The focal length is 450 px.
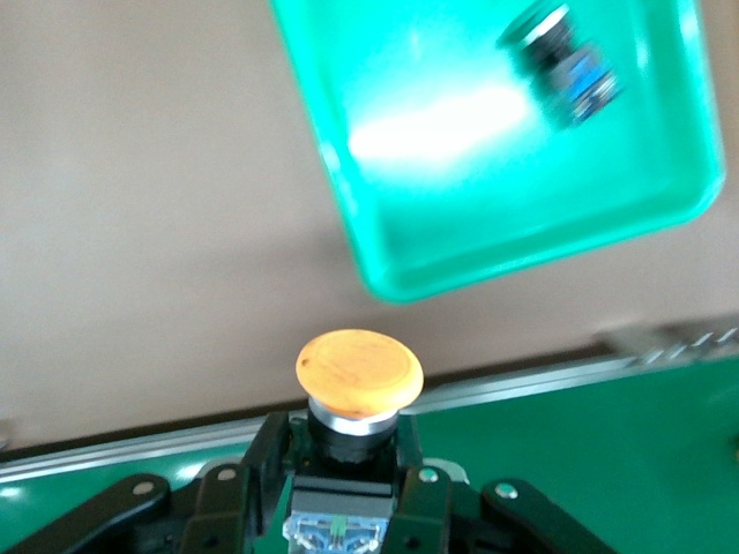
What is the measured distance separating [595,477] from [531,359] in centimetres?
9.3

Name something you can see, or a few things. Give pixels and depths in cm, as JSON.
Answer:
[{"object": "green tray", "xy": [403, 231], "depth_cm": 34.3}, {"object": "orange cap", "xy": [359, 373], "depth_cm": 13.7}]

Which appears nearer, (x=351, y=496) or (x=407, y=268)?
(x=351, y=496)

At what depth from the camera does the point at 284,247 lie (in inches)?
13.96

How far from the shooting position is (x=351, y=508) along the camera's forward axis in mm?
138

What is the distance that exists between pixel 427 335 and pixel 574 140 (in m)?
0.181

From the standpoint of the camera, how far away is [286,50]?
321mm

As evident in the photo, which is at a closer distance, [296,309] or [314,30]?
[314,30]

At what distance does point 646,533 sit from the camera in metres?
0.305

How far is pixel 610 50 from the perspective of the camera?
30.5cm

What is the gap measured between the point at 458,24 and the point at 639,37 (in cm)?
12.2

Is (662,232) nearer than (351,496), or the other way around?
(351,496)

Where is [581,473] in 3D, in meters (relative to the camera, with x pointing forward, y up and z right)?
(0.301, -0.132, 0.142)

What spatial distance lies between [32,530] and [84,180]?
282 mm

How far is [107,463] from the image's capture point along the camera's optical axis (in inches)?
13.16

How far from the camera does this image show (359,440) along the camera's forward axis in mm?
133

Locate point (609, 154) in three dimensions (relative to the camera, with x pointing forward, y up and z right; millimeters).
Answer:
(319, 90, 170)

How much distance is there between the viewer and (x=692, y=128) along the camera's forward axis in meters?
0.296
